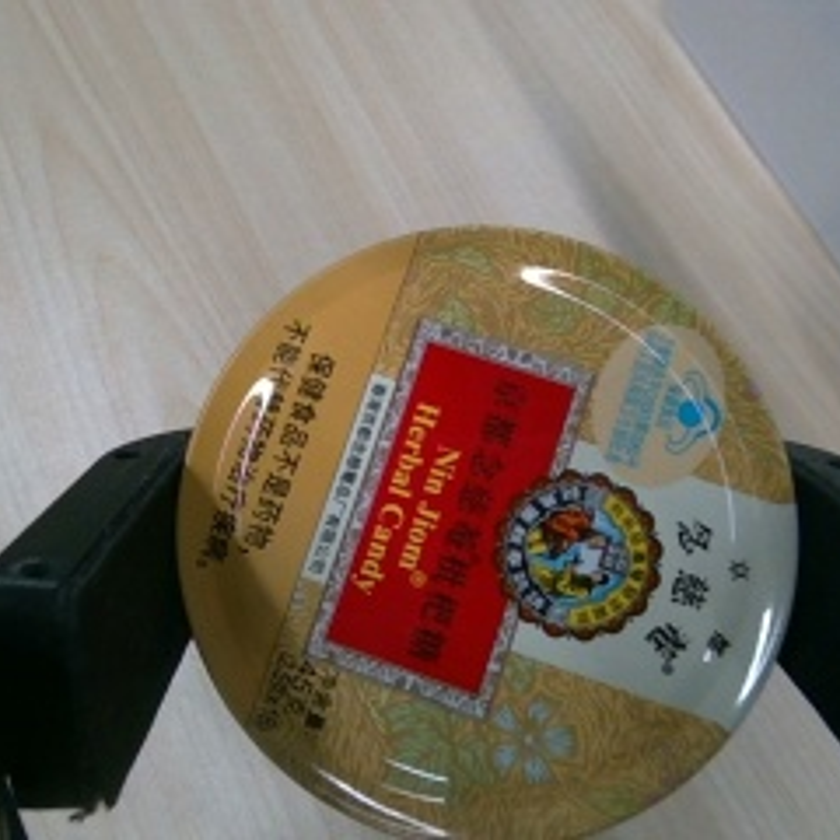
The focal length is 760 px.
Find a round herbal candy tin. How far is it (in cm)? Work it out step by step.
Position in the image: (491, 523)
Edge pixels: (180, 532), (792, 532)
Span in pixels = 792 - 180 = 612 px
Real span ≈ 5.9 cm
Depth = focal length * real span / span in pixels = 760 * 5.9 / 612 = 7.3 cm
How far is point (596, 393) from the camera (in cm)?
7.4
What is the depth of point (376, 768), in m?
0.07
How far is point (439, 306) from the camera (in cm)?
7.6
